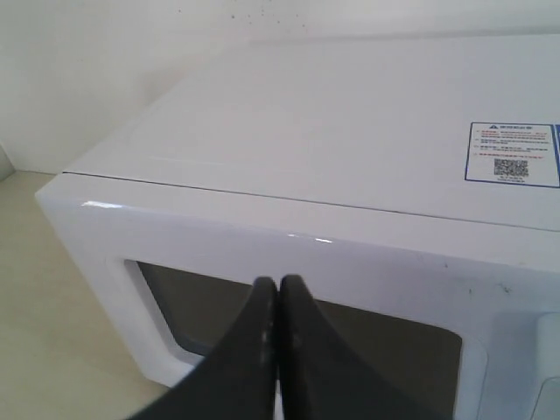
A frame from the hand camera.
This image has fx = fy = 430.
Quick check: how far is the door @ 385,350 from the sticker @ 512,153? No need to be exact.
The distance is about 0.14 m.
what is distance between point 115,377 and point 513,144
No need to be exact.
It's about 0.45 m.
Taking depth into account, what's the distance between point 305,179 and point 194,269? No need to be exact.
They're about 0.09 m apart.
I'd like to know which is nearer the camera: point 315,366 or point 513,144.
It looks like point 315,366 is nearer.
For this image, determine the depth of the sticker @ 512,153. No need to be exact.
0.25 m or so.
